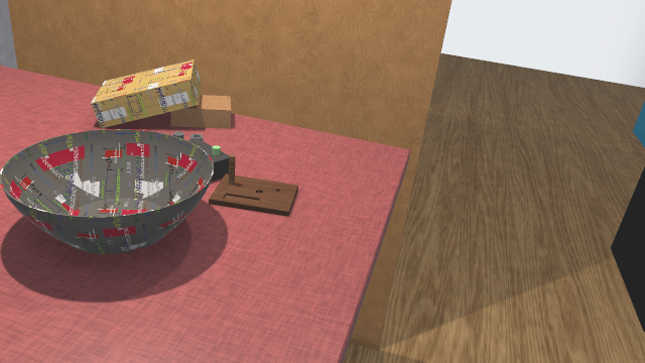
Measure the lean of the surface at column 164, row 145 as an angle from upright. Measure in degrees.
22 degrees
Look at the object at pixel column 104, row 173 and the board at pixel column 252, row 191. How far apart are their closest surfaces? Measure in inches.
1.6 inches
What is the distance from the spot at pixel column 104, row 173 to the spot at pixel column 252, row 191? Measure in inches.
7.7 inches
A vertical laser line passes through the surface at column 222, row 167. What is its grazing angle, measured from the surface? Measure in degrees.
0 degrees
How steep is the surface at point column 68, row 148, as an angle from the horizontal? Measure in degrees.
66 degrees
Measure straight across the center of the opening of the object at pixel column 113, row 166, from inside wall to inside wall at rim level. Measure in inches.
8.8 inches
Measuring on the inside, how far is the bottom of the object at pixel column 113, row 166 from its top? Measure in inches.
3.0 inches
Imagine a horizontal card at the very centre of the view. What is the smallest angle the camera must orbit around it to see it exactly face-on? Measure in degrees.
63 degrees
